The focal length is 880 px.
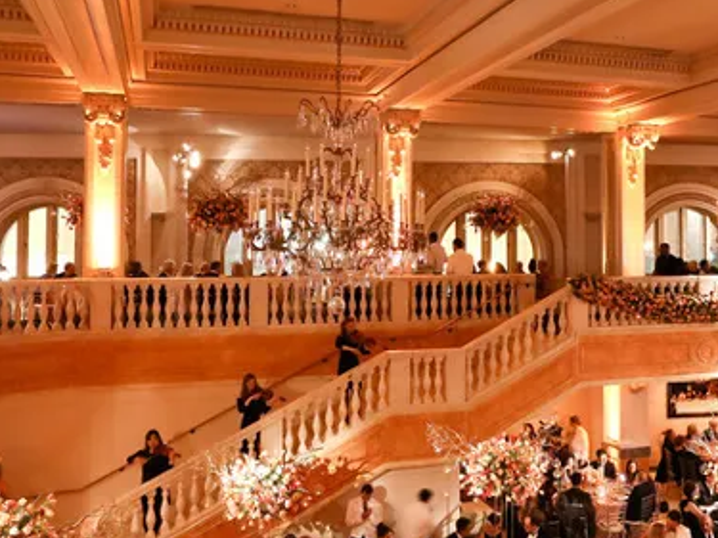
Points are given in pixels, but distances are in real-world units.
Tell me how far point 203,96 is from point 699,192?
9.69 metres

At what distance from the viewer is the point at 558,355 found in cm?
1083

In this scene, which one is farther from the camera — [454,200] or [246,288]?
[454,200]

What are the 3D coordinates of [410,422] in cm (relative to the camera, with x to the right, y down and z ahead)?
(60, 170, 963)

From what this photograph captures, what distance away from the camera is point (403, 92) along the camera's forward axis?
11.2 meters

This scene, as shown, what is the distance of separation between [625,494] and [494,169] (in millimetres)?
7218

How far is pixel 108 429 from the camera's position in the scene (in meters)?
10.7

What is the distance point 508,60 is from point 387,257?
2.81 m

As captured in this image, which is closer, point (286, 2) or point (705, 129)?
point (286, 2)

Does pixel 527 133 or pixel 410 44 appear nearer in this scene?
pixel 410 44

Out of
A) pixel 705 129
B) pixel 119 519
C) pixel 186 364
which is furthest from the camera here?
pixel 705 129

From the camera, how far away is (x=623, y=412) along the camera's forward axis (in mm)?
14046

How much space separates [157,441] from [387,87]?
5250 millimetres

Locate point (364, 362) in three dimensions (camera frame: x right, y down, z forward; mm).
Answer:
(100, 1050, 9754)

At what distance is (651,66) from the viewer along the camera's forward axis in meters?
11.0

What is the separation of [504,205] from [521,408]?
5504 millimetres

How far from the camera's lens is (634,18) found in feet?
30.7

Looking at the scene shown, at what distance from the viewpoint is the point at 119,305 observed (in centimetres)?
1076

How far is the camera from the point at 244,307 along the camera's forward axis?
11042 mm

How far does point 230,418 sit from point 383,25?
16.4ft

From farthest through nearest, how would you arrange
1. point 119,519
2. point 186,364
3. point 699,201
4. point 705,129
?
point 699,201 → point 705,129 → point 186,364 → point 119,519

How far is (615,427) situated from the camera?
14.0 meters

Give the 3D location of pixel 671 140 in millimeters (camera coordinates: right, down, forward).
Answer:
(5779, -2362, 15682)
